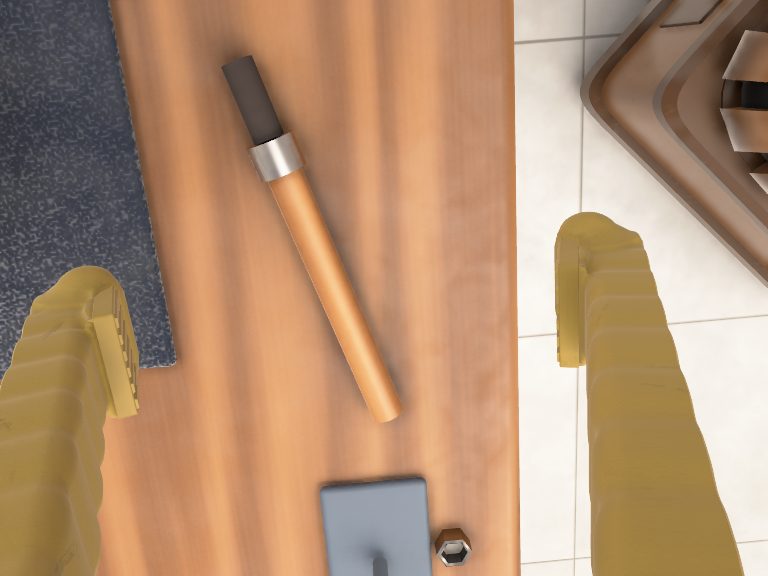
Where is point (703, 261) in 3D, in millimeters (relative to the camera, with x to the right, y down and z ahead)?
(562, -47, 1201)

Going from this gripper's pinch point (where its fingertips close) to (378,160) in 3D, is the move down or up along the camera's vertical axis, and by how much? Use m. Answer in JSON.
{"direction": "up", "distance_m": 0.074}

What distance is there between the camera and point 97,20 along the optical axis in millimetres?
345

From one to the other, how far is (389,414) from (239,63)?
0.704 feet

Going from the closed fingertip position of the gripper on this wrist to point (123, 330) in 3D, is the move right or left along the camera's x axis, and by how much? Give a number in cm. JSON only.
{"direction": "left", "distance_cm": 6.7}

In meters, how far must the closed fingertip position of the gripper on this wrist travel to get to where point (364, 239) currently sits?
0.17

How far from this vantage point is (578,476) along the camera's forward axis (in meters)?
1.33

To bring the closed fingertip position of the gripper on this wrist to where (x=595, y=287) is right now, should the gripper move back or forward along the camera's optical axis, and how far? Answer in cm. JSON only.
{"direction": "back", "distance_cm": 5.4}

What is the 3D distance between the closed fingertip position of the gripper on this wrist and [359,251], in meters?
0.17

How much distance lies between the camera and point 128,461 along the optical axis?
1.425 ft

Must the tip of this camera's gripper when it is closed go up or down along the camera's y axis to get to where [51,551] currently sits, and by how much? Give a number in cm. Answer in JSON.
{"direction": "down", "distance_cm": 3.8}

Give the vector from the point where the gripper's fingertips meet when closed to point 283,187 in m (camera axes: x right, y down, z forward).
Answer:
(-0.040, -0.055, 0.128)

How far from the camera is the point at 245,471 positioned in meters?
0.44

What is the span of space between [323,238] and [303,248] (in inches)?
0.48

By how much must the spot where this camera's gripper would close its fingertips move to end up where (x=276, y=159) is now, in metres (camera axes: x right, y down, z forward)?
(-0.042, -0.069, 0.119)

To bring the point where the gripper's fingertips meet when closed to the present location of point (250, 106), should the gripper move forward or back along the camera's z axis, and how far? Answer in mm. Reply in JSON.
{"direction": "forward", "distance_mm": 116}

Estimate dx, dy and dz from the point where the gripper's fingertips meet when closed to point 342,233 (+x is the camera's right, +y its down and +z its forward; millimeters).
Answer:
(-10, -34, 161)

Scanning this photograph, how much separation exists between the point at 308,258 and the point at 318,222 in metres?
0.02

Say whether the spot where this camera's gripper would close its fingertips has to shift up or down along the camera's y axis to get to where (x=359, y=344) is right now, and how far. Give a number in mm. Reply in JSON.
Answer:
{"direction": "down", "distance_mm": 30}

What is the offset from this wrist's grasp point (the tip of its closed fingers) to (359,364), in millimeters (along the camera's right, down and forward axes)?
(-1, 42, 166)
